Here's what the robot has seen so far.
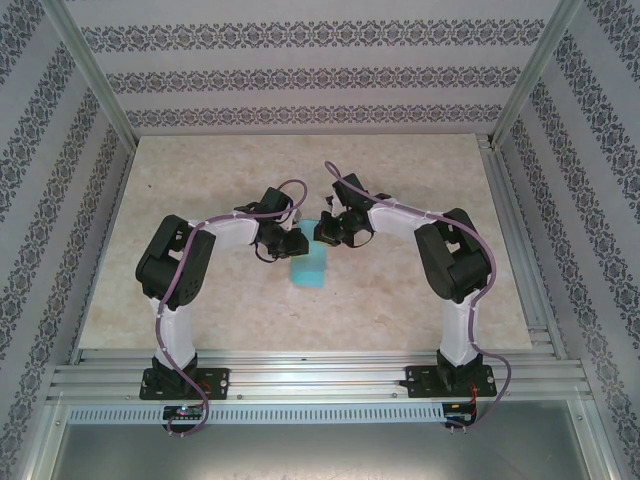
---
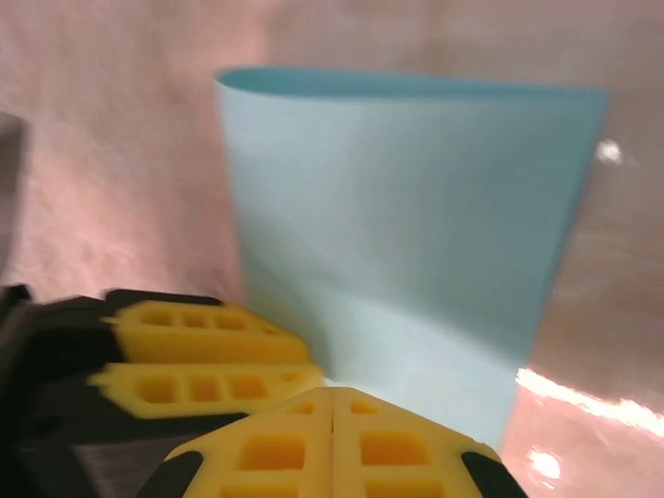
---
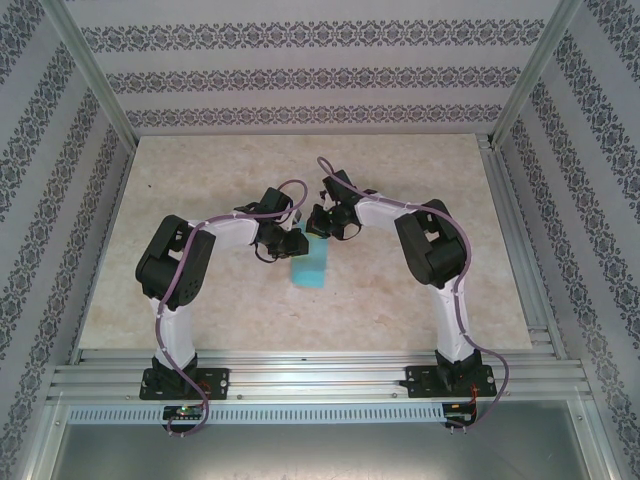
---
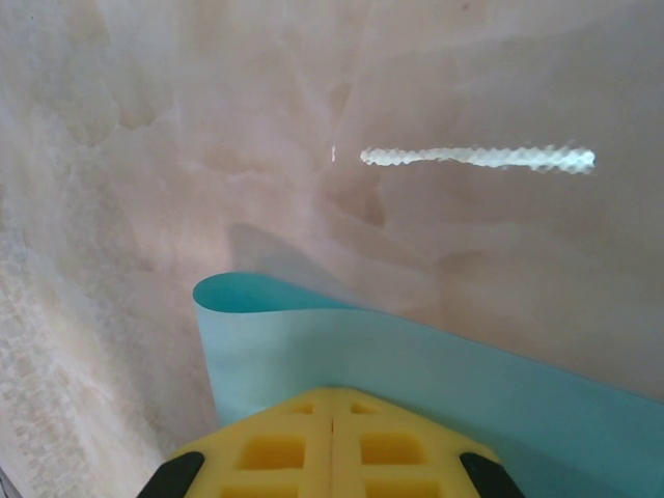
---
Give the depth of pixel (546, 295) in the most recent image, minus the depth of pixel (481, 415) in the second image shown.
-1.9 inches
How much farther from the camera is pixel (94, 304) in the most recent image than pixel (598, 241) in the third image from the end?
3.3 inches
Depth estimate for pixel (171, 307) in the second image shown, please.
5.3 inches
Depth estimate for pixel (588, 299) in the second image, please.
3.3 inches
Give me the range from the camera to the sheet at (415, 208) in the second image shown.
4.1 inches
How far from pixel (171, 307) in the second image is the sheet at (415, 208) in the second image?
3.3 inches
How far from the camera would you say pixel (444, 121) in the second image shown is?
3.6 inches
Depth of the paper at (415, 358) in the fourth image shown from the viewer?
3.0 inches
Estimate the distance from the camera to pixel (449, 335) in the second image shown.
4.2 inches
